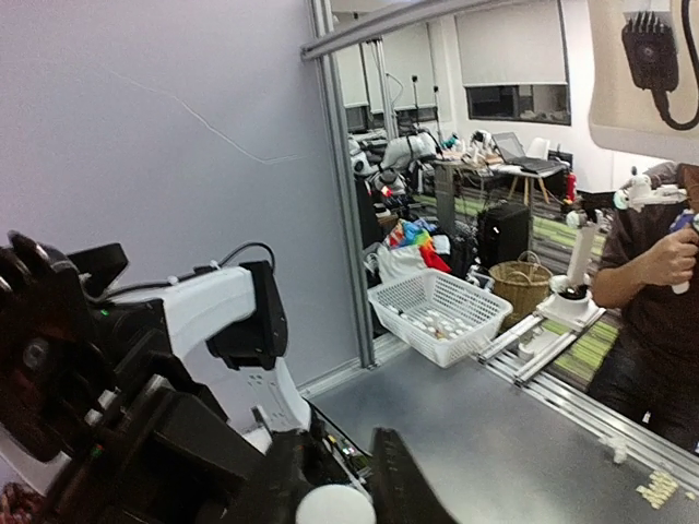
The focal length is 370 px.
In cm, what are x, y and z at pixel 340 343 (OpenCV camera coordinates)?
(0.0, 20.6, 85.5)

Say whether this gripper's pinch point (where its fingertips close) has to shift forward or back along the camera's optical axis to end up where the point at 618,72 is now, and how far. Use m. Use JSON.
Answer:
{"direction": "forward", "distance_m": 0.089}

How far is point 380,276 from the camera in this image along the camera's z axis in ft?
4.47

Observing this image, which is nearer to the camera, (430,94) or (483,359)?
(483,359)

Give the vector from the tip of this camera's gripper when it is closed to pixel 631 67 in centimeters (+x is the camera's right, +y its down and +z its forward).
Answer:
(19.3, -17.7, 7.8)

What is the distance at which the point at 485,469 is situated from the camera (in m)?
0.57

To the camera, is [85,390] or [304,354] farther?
[304,354]

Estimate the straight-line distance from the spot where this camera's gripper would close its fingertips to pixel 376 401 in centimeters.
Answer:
75.1

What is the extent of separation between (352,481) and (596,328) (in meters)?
2.14

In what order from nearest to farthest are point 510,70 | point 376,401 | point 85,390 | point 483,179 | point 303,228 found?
point 85,390
point 303,228
point 376,401
point 483,179
point 510,70

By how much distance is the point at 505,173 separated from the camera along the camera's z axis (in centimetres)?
223.2

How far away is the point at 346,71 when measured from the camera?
355.1 centimetres

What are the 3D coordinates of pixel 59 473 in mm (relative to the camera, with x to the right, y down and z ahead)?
(-91, 71, 82)

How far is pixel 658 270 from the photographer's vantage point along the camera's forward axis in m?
0.56

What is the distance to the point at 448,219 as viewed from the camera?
3.07 m

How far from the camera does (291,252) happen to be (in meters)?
0.72

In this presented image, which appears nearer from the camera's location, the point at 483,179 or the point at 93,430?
the point at 93,430

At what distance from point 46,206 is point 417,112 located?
17.243 feet

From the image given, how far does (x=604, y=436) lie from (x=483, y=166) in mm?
2207

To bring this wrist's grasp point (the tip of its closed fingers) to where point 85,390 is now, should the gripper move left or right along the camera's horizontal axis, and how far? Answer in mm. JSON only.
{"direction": "left", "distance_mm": 64}

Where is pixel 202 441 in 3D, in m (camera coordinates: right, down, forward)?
(-0.042, 0.057, 0.100)

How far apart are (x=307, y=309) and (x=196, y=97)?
47.3 cm

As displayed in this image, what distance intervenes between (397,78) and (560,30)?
232.9 centimetres

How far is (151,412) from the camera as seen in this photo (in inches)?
4.18

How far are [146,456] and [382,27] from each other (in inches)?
20.10

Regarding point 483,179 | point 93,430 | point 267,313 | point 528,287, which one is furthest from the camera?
point 483,179

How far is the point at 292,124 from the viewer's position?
646 mm
